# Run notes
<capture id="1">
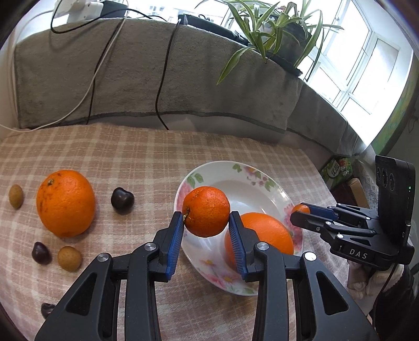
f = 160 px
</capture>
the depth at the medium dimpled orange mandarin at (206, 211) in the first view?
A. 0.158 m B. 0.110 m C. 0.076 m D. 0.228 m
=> B.
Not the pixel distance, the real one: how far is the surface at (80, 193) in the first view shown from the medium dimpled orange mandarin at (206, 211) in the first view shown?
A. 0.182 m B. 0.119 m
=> B.
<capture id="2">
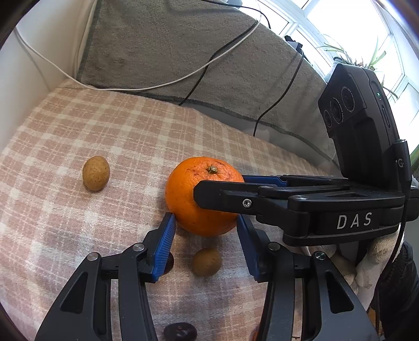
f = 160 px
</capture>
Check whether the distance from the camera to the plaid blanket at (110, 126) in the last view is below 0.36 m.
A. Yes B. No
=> A.
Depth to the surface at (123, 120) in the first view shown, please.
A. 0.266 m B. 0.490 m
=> A.
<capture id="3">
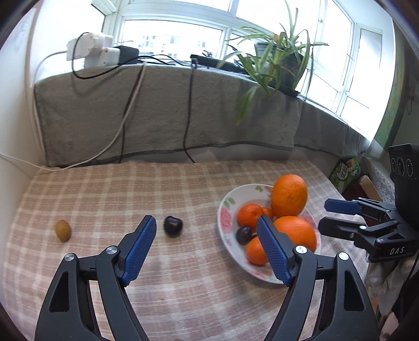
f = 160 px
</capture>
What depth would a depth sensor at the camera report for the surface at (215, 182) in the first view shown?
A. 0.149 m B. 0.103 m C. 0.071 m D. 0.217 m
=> D.
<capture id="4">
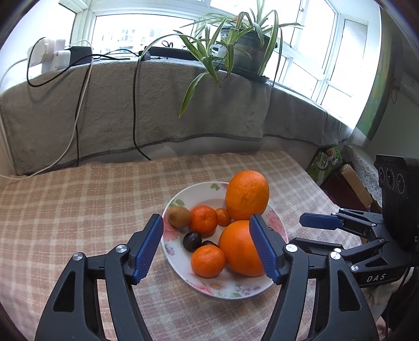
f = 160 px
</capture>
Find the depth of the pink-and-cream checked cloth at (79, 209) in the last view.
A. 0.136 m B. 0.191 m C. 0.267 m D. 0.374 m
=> B.
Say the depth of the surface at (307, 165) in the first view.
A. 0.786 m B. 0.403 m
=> B.
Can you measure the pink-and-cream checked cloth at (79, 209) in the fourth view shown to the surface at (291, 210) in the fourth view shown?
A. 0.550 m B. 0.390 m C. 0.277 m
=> B.
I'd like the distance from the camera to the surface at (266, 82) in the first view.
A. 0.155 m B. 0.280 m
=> B.
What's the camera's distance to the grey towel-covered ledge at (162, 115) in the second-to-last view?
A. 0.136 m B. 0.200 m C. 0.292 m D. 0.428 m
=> C.
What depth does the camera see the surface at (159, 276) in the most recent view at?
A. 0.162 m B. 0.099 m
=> A.
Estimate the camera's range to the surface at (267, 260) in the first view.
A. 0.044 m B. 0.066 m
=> B.
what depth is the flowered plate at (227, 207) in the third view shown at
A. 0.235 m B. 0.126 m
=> A.
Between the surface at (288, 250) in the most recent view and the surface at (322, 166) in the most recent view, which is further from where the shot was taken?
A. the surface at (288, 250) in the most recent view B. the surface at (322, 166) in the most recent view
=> B.
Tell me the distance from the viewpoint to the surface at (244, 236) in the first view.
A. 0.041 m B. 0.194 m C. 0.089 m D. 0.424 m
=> C.
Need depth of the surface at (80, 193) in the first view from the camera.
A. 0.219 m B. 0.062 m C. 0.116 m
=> C.
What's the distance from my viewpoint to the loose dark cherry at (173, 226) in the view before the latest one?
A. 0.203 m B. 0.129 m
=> A.
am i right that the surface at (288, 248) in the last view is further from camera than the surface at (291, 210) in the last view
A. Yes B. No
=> B.
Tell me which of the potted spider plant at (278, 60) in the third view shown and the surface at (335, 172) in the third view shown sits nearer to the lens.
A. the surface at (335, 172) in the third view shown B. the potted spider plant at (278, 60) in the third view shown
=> B.
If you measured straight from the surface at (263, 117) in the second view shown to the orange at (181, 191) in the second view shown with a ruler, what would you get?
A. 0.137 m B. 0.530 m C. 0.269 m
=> C.
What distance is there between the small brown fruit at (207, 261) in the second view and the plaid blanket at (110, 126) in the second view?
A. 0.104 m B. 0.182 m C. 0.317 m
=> B.
